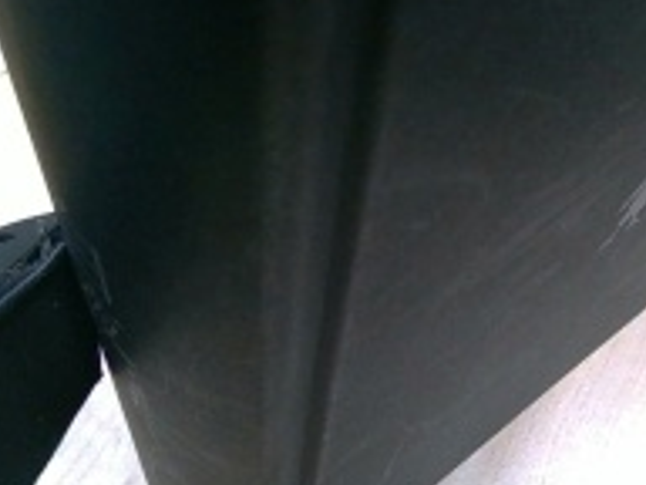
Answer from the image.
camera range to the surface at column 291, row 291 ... 2 in
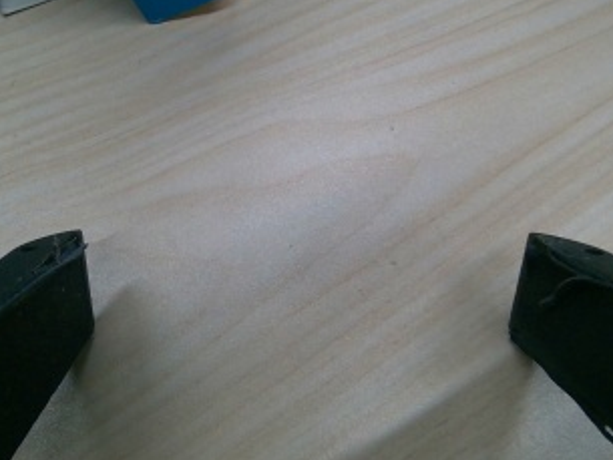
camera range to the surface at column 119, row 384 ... 4 in
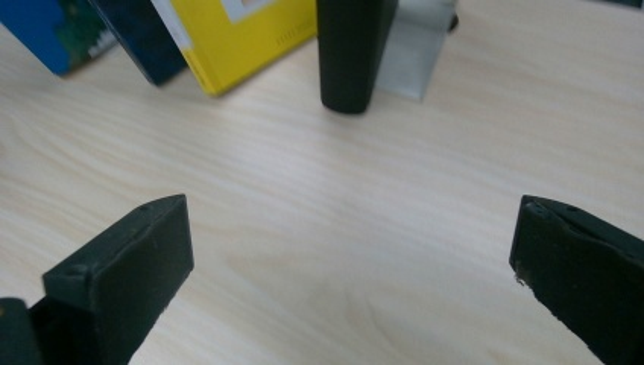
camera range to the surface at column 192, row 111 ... 10 in
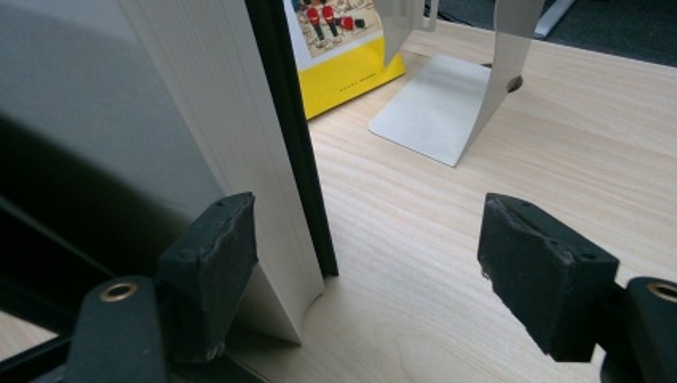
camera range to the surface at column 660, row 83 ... 12 in
